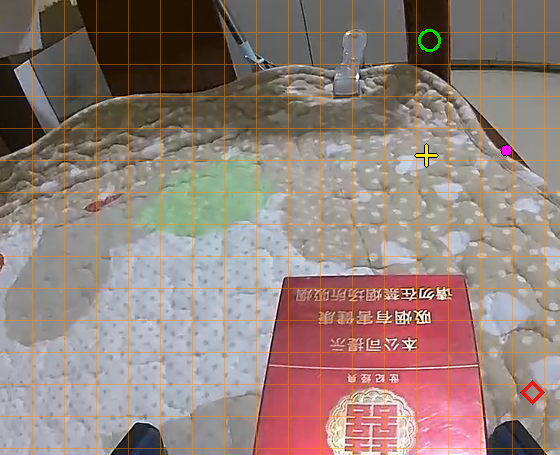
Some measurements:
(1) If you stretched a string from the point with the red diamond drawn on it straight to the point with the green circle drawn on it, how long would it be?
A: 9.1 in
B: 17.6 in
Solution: A: 9.1 in
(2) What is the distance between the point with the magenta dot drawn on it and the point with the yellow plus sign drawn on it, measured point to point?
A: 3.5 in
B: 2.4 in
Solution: B: 2.4 in
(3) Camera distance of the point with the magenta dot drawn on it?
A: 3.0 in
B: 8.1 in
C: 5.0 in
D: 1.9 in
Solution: B: 8.1 in
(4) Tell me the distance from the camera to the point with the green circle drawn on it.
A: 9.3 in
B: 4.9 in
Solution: A: 9.3 in
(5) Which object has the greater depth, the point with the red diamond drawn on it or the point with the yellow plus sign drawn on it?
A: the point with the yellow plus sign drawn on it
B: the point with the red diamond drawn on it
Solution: A: the point with the yellow plus sign drawn on it
